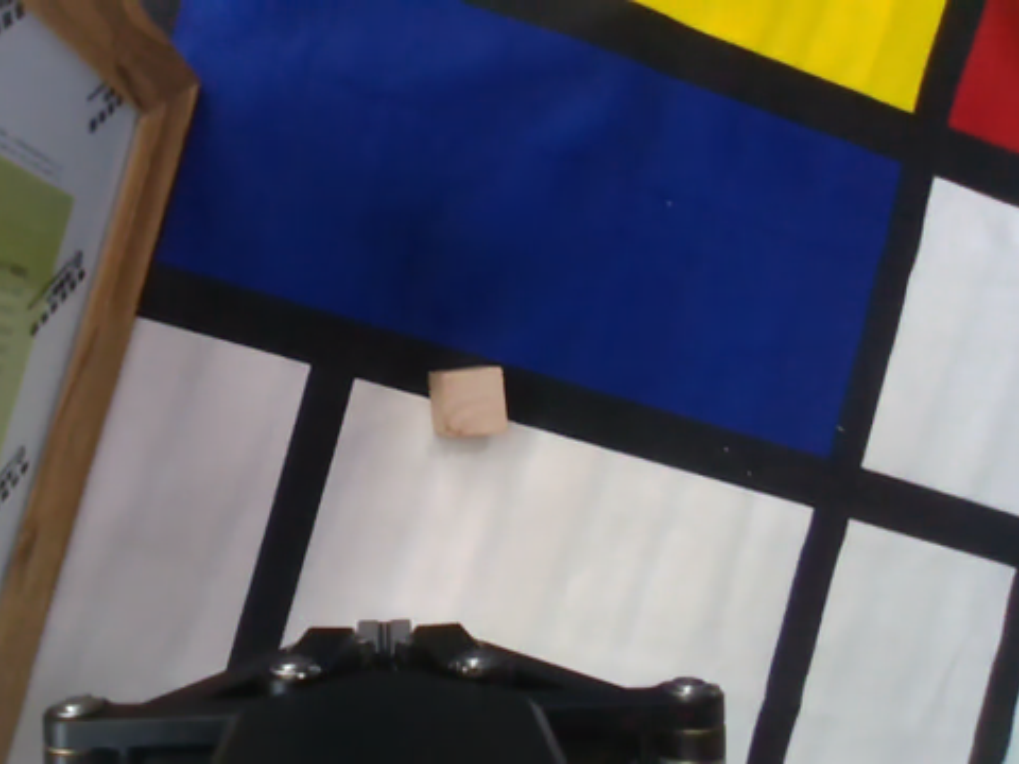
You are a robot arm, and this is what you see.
Hey, how wide's the tiny tan block located at (470, 389)?
A. 48 mm
B. 34 mm
=> B. 34 mm
